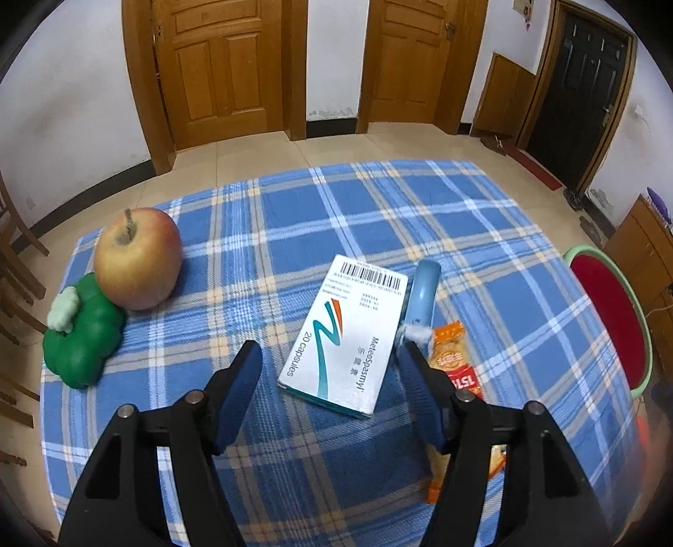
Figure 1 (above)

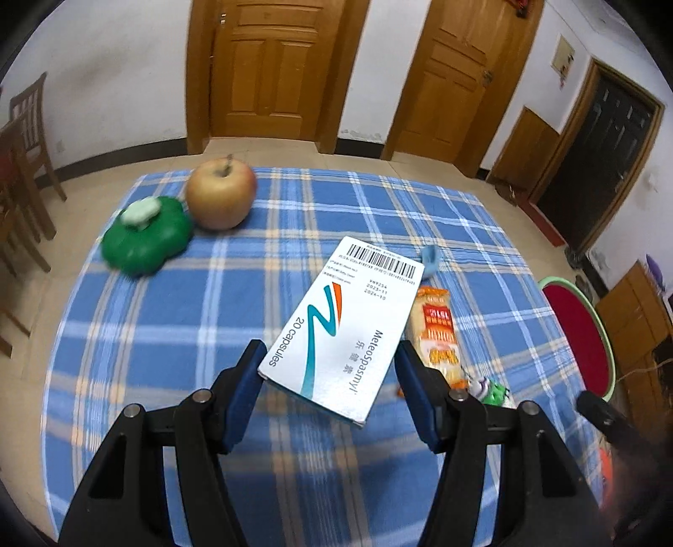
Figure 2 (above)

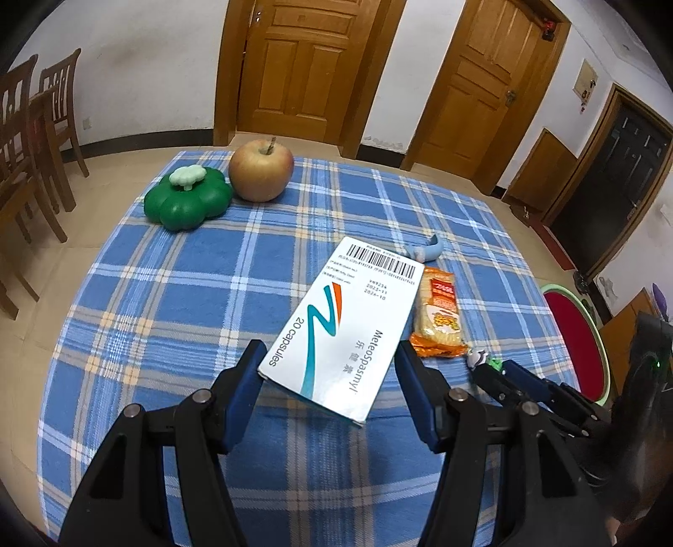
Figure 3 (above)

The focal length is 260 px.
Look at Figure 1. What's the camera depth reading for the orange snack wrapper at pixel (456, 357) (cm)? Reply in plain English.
12.8 centimeters.

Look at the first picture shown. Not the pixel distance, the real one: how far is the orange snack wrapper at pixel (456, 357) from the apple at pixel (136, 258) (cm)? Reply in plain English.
That's roughly 19.4 centimeters.

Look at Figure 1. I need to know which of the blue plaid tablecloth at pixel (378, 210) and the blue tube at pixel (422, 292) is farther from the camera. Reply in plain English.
That's the blue plaid tablecloth.

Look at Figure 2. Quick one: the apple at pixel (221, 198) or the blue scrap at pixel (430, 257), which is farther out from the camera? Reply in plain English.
The blue scrap is the farther one.

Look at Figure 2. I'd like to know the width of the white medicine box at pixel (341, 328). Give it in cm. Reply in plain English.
My estimate is 4.8 centimeters.

